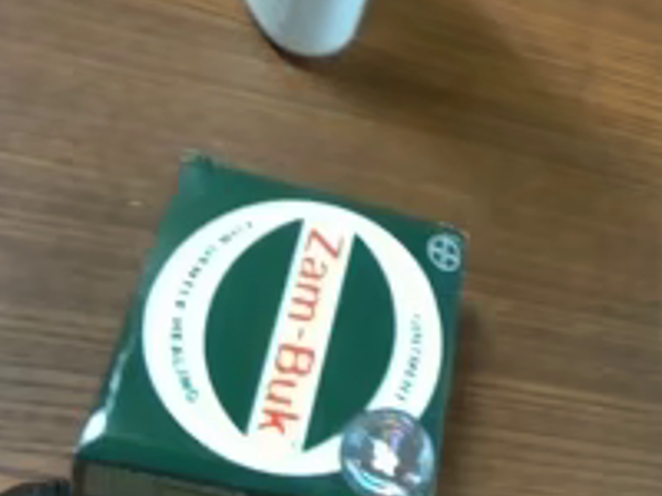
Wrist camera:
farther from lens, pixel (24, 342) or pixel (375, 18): pixel (375, 18)
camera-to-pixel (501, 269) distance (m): 0.261
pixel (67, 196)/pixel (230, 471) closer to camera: pixel (230, 471)
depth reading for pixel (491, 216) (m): 0.269
